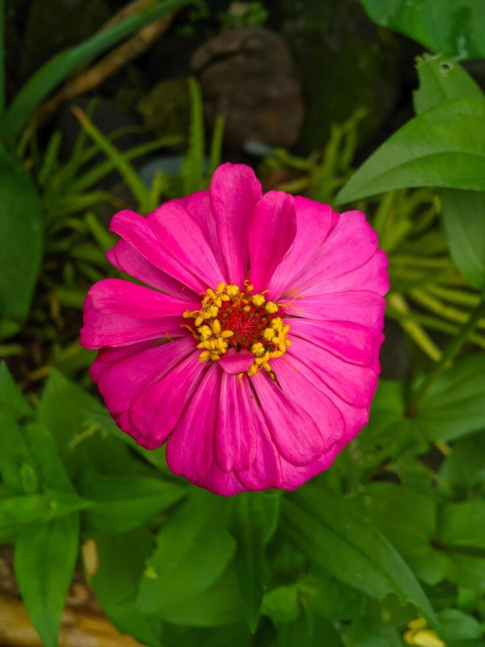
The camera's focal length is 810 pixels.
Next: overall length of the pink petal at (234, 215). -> about 2.7 centimetres
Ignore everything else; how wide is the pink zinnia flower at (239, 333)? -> about 7.6 centimetres
